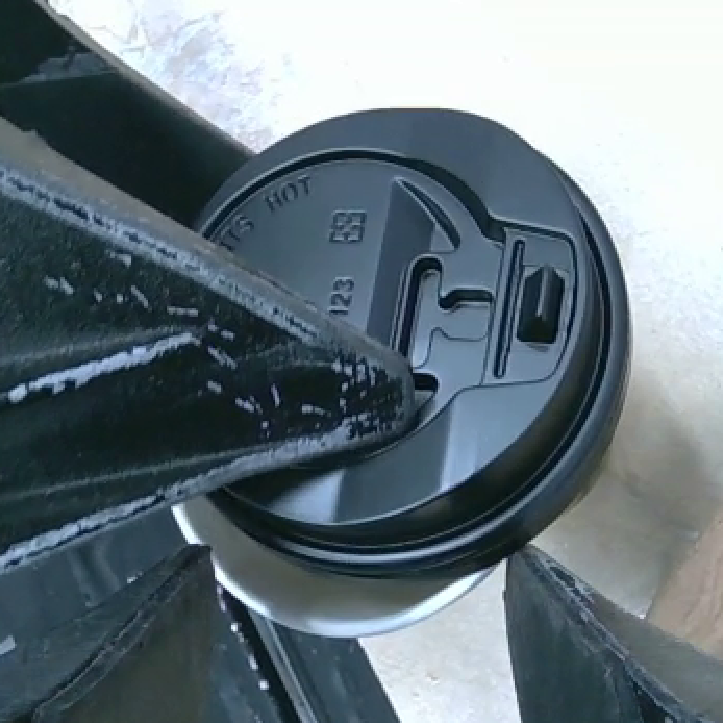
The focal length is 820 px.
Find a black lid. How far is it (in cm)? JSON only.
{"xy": [415, 221], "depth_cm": 13.7}
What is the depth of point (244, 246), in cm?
15.0
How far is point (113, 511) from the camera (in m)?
0.119
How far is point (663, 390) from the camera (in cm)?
23.0
